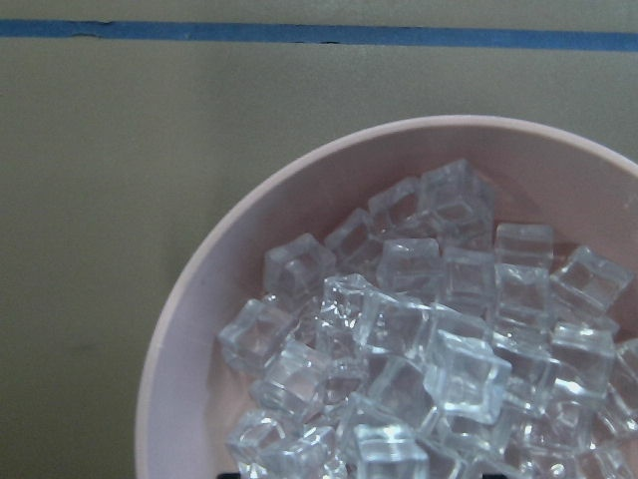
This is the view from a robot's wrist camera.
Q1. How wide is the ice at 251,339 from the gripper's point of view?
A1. Something like 2.9 cm.

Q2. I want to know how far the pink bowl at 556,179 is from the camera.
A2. About 16.6 cm from the camera.

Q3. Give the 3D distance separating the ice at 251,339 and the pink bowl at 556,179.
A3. 13.2 cm

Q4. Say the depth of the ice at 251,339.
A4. I'd estimate 18.9 cm.

